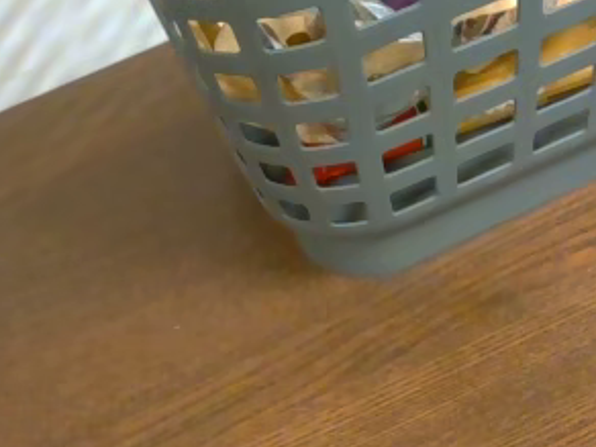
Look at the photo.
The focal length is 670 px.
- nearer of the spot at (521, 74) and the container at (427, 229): spot at (521, 74)
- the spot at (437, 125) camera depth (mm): 266
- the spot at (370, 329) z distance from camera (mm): 303
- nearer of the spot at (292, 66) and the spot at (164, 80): spot at (292, 66)
